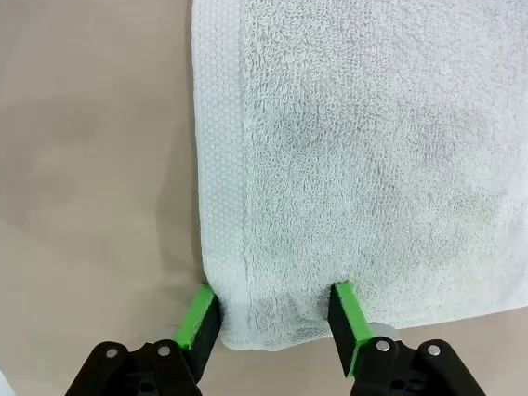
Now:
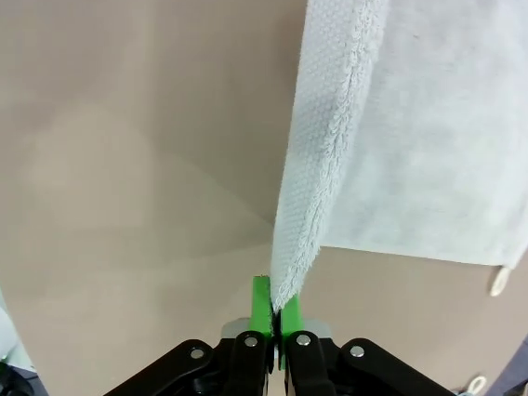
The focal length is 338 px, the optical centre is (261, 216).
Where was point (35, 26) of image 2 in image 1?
out of view
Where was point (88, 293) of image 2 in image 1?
hidden
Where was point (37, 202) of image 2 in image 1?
[26, 280]
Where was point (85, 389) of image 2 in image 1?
out of view
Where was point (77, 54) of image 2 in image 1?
[59, 66]
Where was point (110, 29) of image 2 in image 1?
[109, 23]
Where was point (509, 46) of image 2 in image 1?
out of view
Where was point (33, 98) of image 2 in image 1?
[0, 137]
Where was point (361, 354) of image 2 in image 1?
on the gripper
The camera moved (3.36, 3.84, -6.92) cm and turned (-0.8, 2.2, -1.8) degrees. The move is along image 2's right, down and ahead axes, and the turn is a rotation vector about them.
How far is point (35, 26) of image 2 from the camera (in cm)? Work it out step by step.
In image 1: out of view, so can't triangulate
Depth ~ 15.8 cm
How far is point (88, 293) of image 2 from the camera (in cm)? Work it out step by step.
In image 1: hidden, so can't triangulate
Depth ~ 24.6 cm
